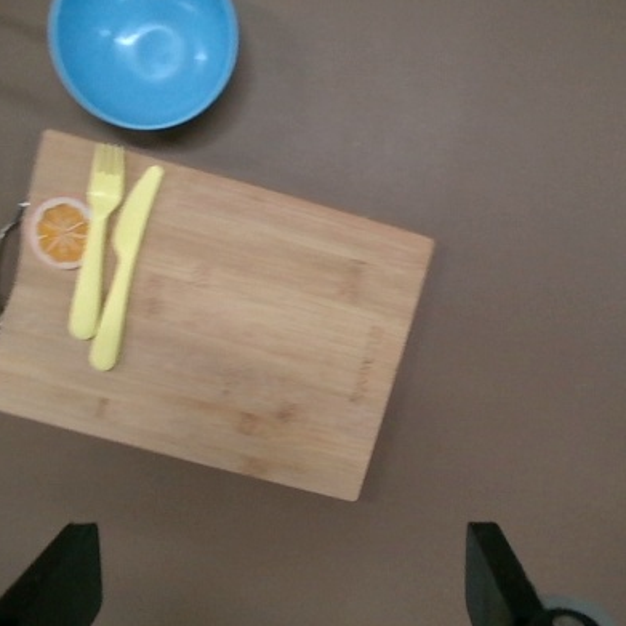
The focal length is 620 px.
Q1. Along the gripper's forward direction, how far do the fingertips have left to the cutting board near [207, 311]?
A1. 35 centimeters

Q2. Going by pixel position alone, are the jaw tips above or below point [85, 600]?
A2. Above

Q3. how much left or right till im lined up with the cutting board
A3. Left by 9 centimeters

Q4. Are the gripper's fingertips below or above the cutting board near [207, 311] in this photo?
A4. Below

